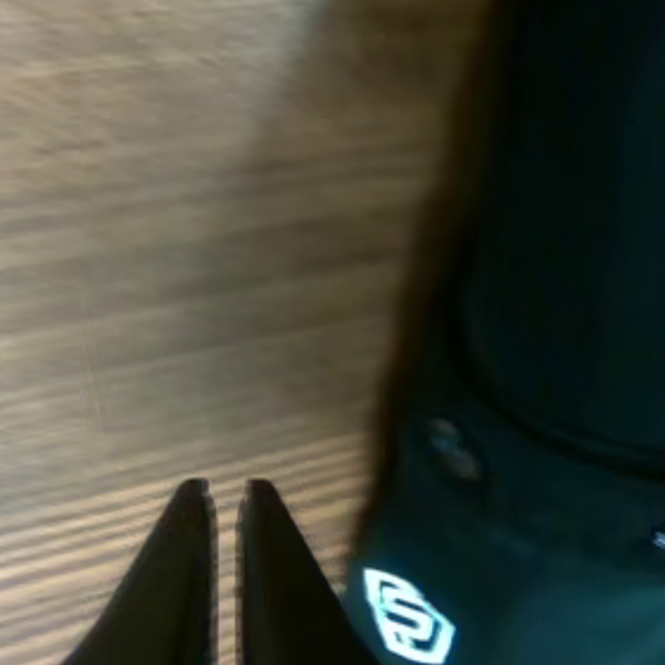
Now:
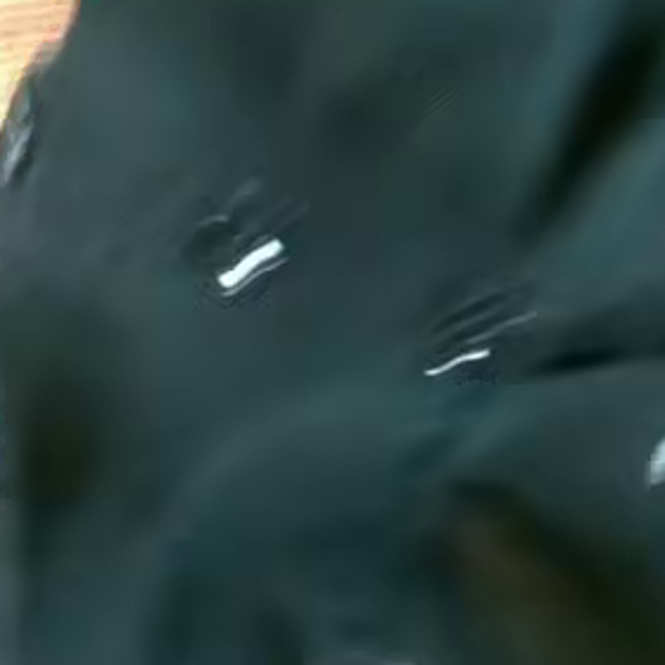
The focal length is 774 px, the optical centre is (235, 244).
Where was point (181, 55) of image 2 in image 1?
out of view
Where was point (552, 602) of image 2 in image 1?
on the gripper
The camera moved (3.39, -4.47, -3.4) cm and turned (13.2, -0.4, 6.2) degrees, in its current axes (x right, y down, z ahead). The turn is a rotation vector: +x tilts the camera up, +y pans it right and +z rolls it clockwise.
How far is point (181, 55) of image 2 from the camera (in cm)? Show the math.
Same point in image 1: out of view, so can't triangulate
Depth ~ 14.7 cm
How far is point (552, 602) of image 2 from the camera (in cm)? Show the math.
Same point in image 1: it moves with the camera, so can't triangulate
Depth ~ 6.5 cm
